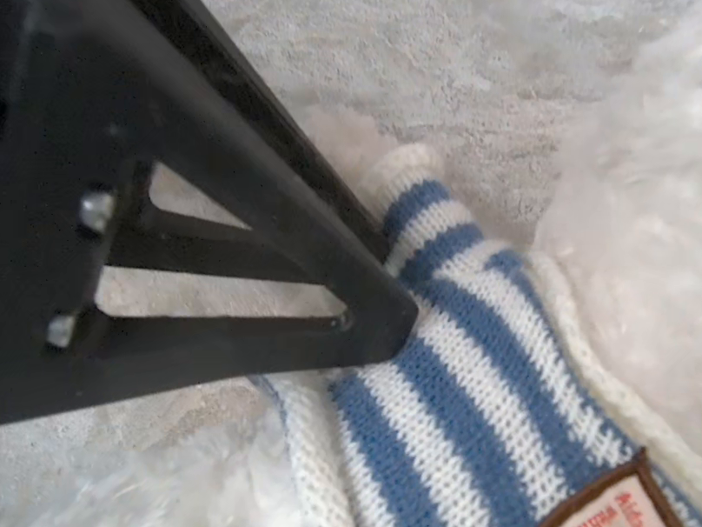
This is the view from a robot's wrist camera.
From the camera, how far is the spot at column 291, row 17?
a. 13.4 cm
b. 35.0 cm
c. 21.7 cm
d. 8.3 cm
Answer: b
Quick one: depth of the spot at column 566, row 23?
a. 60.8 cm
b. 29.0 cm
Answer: b
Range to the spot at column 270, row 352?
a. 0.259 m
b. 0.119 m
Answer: b
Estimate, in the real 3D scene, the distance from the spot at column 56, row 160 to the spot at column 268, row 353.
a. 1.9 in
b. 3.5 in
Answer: a
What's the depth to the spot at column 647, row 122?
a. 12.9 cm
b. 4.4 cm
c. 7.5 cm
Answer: a
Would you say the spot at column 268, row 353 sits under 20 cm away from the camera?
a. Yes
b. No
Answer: a
